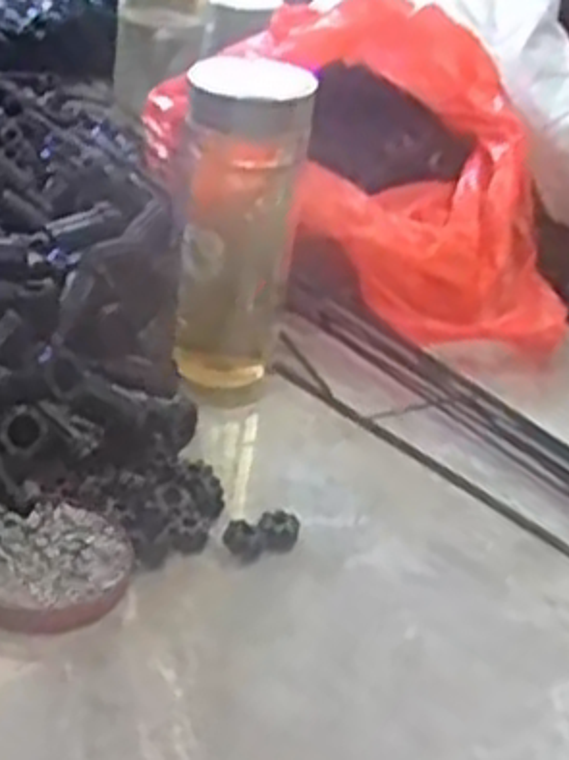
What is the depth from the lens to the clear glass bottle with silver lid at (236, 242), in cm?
67.8
